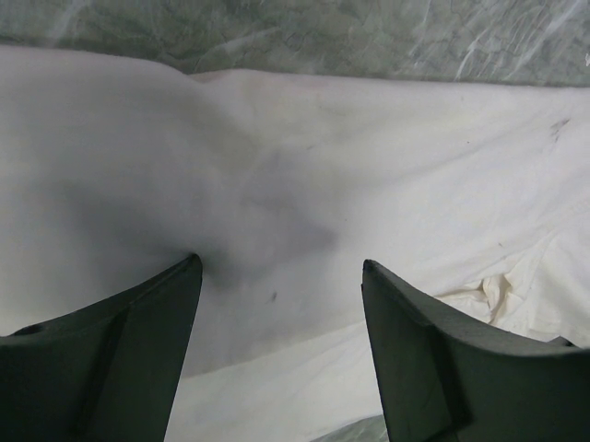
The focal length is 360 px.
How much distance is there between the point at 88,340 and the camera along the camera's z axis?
0.071 m

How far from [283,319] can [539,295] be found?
0.259 meters

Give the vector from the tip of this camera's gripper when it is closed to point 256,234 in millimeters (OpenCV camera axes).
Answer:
(-10, -13, 9)

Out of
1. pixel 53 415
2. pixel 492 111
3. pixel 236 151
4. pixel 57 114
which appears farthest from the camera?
pixel 492 111

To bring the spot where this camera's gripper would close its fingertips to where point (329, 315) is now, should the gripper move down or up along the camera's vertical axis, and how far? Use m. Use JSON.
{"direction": "down", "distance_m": 0.035}

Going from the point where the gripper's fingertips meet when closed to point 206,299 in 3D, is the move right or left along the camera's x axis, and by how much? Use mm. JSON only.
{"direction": "left", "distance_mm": 32}

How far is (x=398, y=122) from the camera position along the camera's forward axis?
0.172m

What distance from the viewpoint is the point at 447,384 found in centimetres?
6.6

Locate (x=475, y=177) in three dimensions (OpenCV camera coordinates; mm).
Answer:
(111, -28, 219)

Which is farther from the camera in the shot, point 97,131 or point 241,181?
point 241,181

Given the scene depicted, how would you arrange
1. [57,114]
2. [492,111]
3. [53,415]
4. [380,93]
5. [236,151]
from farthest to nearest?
[492,111], [380,93], [236,151], [57,114], [53,415]

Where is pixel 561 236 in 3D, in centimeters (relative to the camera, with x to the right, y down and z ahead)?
(22.2, 1.1, 29.5)

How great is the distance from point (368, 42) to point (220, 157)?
0.076 meters

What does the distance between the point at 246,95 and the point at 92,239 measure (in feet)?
0.243

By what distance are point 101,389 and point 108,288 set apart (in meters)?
0.066

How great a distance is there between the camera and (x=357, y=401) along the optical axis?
0.867ft

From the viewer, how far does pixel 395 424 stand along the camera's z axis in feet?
0.330

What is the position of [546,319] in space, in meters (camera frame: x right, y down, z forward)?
(0.241, 0.092, 0.341)

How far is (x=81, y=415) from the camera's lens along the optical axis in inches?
2.78

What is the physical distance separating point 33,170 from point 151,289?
0.051 meters

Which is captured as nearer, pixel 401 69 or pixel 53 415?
pixel 53 415

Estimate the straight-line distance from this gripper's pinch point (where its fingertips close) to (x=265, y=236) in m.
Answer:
0.018

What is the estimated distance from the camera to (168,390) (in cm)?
11.5

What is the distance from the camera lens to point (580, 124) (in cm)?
24.4

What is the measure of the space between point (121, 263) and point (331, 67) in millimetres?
111

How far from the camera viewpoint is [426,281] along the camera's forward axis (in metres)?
0.233

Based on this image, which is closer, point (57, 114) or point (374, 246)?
point (57, 114)
